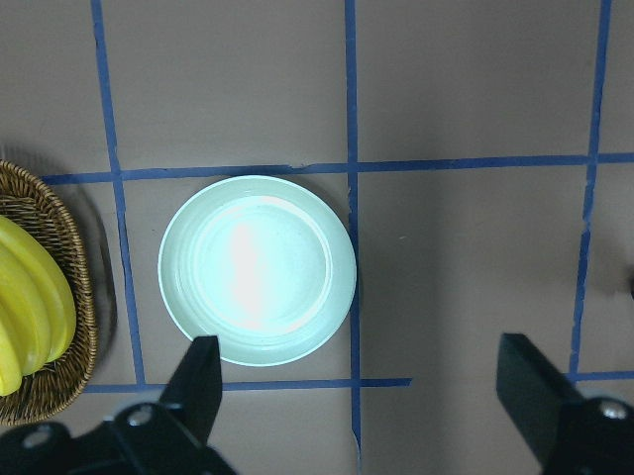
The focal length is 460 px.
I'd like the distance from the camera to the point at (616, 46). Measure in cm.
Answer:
43.9 centimetres from the camera.
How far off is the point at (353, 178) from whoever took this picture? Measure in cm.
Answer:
Its depth is about 46.7 centimetres.
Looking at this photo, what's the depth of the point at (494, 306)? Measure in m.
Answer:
Looks like 0.495 metres.
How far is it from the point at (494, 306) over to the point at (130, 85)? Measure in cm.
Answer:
About 43.4 centimetres apart.
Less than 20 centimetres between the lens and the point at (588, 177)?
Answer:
no
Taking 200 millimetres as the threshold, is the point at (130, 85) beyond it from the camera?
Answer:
yes
